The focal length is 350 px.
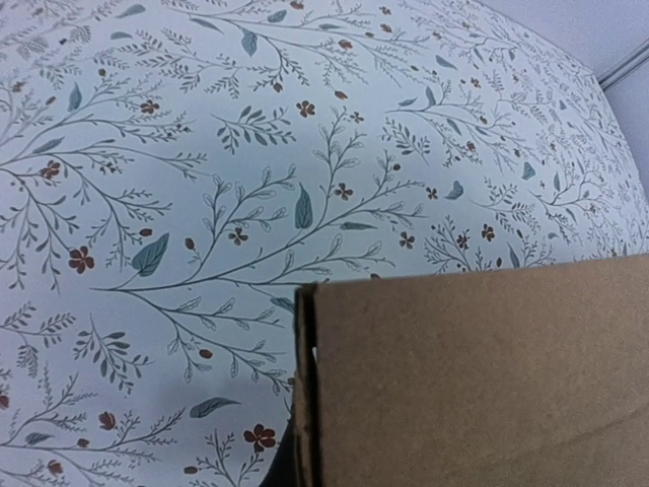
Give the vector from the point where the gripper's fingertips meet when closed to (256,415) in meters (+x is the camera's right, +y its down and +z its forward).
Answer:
(-0.041, 0.059, 0.104)

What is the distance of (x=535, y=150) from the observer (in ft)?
1.205

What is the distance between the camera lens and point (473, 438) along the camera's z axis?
4.5 cm

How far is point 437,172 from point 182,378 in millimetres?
264

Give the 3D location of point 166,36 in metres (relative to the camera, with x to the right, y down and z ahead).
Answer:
(-0.141, -0.185, 0.258)

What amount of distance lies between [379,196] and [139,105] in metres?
0.206

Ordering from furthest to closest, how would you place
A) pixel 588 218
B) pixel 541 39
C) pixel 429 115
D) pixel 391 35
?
pixel 541 39 → pixel 588 218 → pixel 391 35 → pixel 429 115

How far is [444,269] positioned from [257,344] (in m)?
0.160

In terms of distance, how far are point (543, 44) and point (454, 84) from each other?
14.80 inches

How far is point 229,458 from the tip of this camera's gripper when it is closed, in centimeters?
13.7

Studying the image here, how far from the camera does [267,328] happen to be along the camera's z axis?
0.216 metres

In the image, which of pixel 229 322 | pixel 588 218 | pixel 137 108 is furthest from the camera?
pixel 588 218

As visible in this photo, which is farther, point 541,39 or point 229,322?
point 541,39

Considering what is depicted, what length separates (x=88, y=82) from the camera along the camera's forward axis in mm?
224

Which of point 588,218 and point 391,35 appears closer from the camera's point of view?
point 391,35

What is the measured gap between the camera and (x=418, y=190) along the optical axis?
285mm

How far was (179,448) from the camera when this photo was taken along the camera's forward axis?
0.574 feet

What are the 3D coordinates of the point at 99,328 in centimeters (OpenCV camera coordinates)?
(-13.9, 5.6, 18.2)

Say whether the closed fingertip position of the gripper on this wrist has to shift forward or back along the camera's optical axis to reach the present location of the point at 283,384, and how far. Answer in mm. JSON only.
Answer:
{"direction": "forward", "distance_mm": 115}

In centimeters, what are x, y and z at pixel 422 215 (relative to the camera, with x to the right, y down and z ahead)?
(8.4, -1.9, 27.8)

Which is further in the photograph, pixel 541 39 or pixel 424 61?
pixel 541 39

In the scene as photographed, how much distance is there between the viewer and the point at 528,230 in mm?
318

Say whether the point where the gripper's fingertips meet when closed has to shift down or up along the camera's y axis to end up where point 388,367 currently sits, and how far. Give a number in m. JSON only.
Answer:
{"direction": "up", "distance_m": 0.032}

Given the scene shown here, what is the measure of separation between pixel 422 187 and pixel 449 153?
57 millimetres

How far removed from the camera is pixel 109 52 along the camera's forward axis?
23.7 cm

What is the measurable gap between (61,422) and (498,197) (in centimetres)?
41.0

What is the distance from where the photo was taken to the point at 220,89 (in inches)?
10.11
